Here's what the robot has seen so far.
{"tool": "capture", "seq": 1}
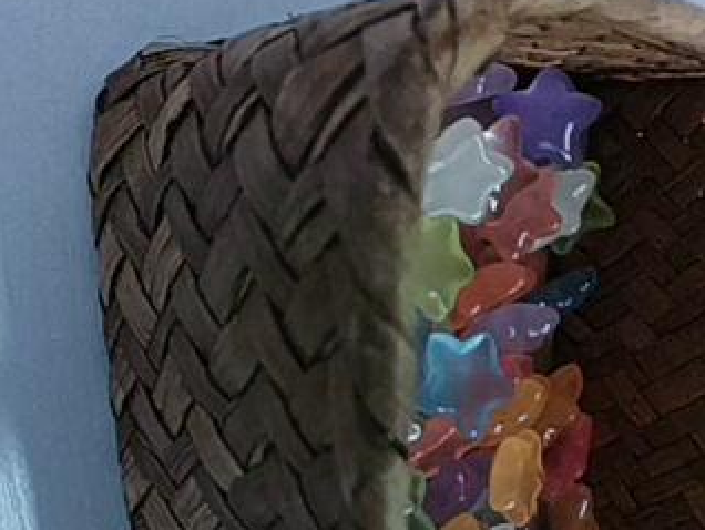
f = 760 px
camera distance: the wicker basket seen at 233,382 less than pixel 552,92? yes
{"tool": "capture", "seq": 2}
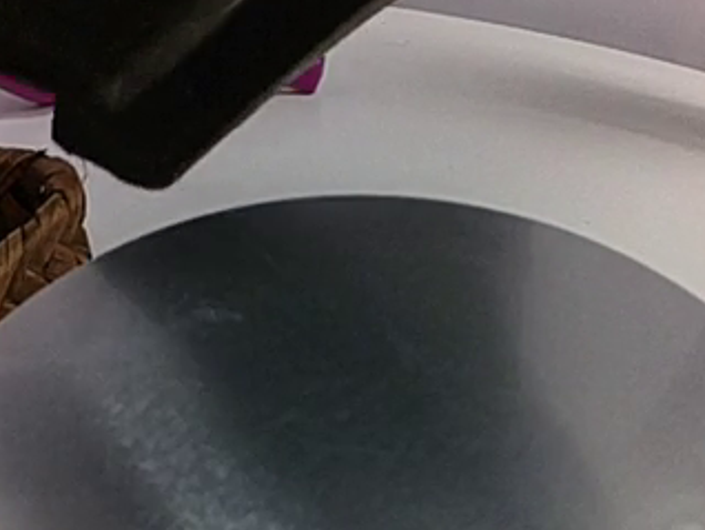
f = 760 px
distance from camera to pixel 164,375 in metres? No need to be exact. approximately 0.06m
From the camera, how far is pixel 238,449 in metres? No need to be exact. approximately 0.06m
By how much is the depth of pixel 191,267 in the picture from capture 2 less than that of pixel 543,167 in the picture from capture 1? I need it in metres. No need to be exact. 0.07m
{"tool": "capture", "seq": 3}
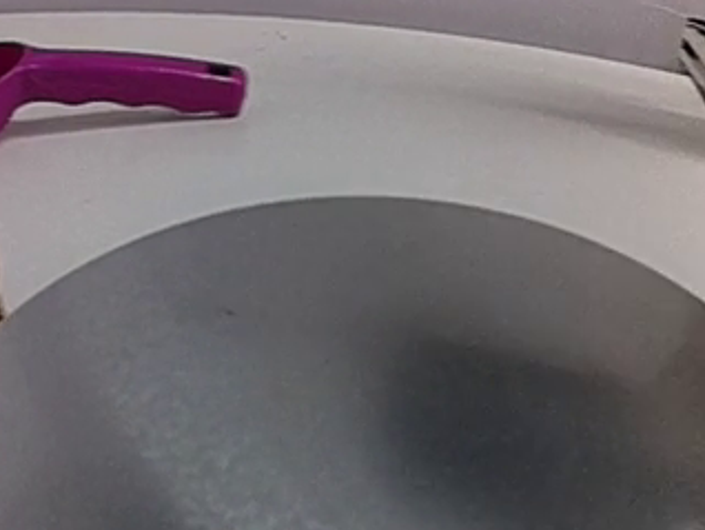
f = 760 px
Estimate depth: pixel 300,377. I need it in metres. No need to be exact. approximately 0.06m
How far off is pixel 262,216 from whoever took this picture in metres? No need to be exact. approximately 0.08m
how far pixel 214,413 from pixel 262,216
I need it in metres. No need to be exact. approximately 0.03m
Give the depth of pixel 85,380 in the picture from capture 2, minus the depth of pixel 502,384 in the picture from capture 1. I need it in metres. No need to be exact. -0.08m
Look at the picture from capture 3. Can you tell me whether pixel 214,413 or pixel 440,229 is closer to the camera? pixel 214,413
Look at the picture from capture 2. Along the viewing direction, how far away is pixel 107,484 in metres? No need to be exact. approximately 0.05m
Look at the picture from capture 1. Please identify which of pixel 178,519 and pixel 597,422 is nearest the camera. pixel 178,519
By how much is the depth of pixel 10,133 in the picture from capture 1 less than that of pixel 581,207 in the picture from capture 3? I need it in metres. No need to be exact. 0.20m
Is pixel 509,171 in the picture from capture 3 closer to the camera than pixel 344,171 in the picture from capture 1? no
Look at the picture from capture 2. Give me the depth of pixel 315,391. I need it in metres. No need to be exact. approximately 0.06m
